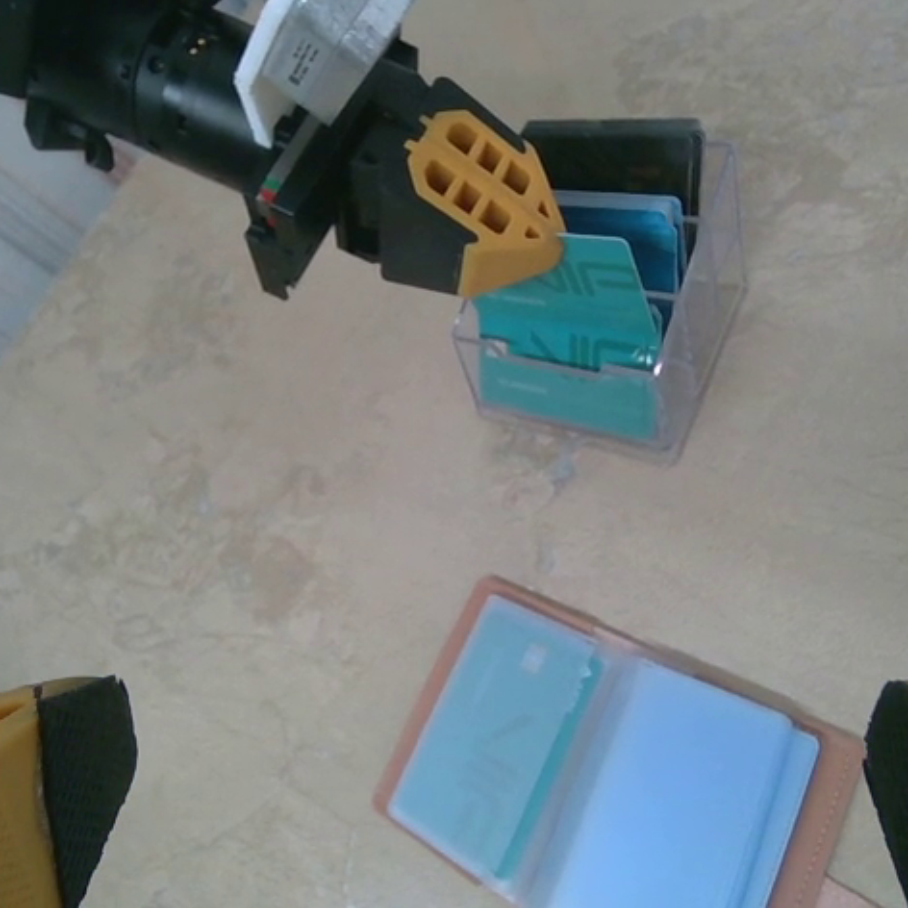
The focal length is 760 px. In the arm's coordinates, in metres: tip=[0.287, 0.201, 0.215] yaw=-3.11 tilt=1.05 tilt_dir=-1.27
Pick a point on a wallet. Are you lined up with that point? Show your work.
Wallet: at (706, 774)
Where the gripper would land if lowered straight down: (745, 819)
Gap right in the picture ≈ -0.011 m
Gap up in the picture ≈ 0.014 m
Picture right, in the arm's axes = (cos(yaw), sin(yaw)) = (cos(-3.11), sin(-3.11)) = (-1.000, -0.032)
Picture up, in the arm's axes = (-sin(yaw), cos(yaw)) = (0.032, -1.000)
Move = gap right × picture right + gap up × picture up = -0.011 × (-1.000, -0.032) + 0.014 × (0.032, -1.000) = (0.011, -0.014) m
Target = tip + move = (0.287, 0.201) + (0.011, -0.014) = (0.298, 0.187) m
Distance to move = √(0.011² + (-0.014)²) = 0.018 m
Lined up (within 0.02 m)? 0.018 < 0.02, so yes
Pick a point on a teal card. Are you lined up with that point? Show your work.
Teal card: at (572, 302)
Where the gripper would land if lowered straight down: (745, 819)
Gap right in the picture ≈ -0.033 m
Gap up in the picture ≈ 0.189 m
Picture right, in the arm's axes = (cos(yaw), sin(yaw)) = (cos(-3.11), sin(-3.11)) = (-1.000, -0.032)
Picture up, in the arm's axes = (-sin(yaw), cos(yaw)) = (0.032, -1.000)
Move = gap right × picture right + gap up × picture up = -0.033 × (-1.000, -0.032) + 0.189 × (0.032, -1.000) = (0.039, -0.188) m
Target = tip + move = (0.287, 0.201) + (0.039, -0.188) = (0.326, 0.013) m
Distance to move = √(0.039² + (-0.188)²) = 0.192 m
Lined up (within 0.02 m)? 0.192 ≥ 0.02, so no
